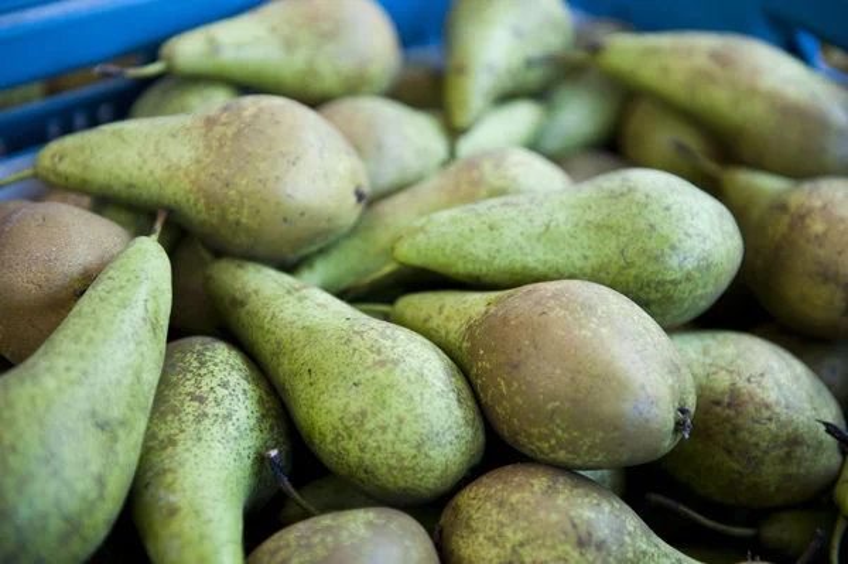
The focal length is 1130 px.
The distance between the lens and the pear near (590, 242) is 36.5 centimeters.
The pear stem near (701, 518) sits 35.9 centimeters from the camera.
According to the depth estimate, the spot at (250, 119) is 37.8 centimeters from the camera.
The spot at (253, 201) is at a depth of 36.9 centimeters.
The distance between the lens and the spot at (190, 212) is 38.1 centimeters.
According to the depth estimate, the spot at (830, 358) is 41.1 centimeters from the camera.
